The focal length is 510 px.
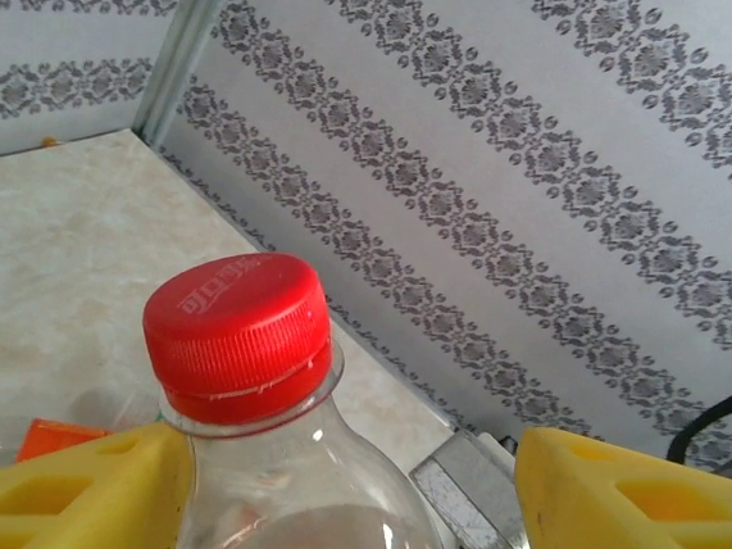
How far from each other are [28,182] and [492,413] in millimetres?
687

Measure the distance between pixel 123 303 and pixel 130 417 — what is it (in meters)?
0.132

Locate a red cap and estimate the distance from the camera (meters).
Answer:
(237, 332), 0.078 meters

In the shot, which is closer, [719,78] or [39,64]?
[719,78]

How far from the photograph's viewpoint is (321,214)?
734 mm

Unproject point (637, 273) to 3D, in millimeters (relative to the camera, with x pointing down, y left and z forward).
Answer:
(-1, -322, 605)

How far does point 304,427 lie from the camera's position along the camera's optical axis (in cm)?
8.9

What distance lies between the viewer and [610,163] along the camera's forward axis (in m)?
0.566

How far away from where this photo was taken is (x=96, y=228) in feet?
1.876

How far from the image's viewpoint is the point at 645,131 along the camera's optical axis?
1.774ft

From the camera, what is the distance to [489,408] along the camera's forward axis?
2.504ft

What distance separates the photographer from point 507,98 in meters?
0.577

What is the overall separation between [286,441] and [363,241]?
64.4cm

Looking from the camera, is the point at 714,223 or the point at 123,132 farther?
the point at 123,132

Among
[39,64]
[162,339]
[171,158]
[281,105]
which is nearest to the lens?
[162,339]

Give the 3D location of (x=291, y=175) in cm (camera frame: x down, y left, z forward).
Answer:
(-14.4, 10.8, 72.5)

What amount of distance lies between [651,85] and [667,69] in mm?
18

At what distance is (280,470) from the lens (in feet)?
0.294
